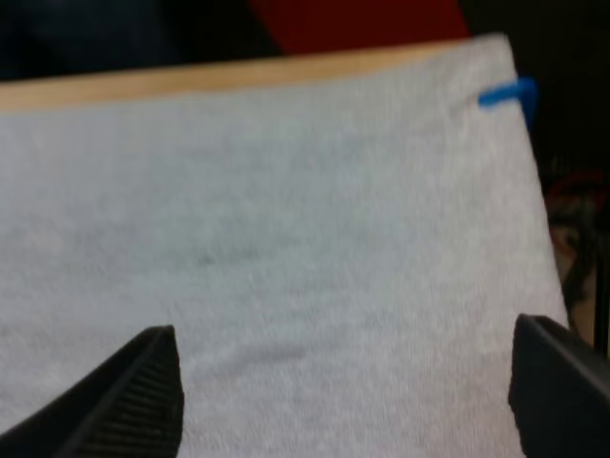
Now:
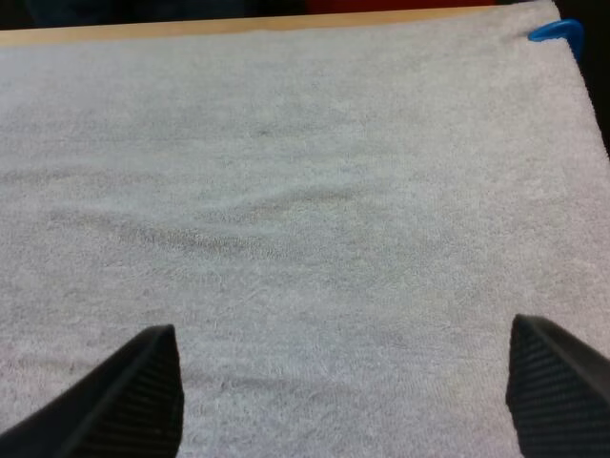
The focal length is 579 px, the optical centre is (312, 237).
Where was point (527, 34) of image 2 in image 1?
[477, 99]
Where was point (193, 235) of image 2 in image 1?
hidden
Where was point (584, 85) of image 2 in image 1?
[537, 176]
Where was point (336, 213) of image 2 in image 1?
[292, 378]
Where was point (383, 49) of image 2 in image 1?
[324, 125]
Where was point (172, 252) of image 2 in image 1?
hidden
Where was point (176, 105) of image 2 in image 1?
[108, 221]
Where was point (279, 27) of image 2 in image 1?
[207, 88]
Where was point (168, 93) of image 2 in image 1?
[95, 201]
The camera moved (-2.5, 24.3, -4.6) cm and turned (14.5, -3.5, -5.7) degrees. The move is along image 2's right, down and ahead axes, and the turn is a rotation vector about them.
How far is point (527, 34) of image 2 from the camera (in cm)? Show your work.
In image 1: (477, 99)
Lens distortion: small
Corrected for the turn = (477, 99) rotated by (-14.5, 3.5, 5.7) degrees = (517, 265)
Disparity in y = 265 - 34 = 231 px
Pixels from centre = 265 - 237 = 28 px
Depth = (focal length × move down - pixels from centre × move ahead) / disparity = (579 × 24.3 - 28 × (-4.6)) / 231 = (14069.7 - (-128.8)) / 231 = 14198.5 / 231 = 61.5 cm
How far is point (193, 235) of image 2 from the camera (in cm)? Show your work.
In image 1: hidden, so can't triangulate
Depth by eye ≈ 46.4 cm
